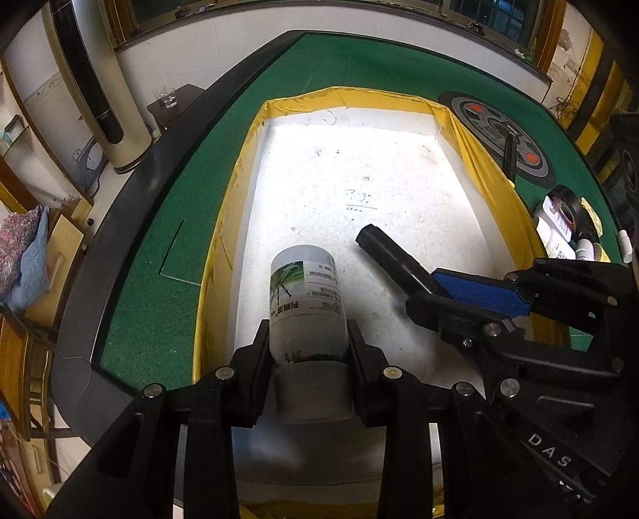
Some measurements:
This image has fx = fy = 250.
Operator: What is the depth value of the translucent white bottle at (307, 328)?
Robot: 90mm
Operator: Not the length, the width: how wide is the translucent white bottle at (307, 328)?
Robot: 31mm
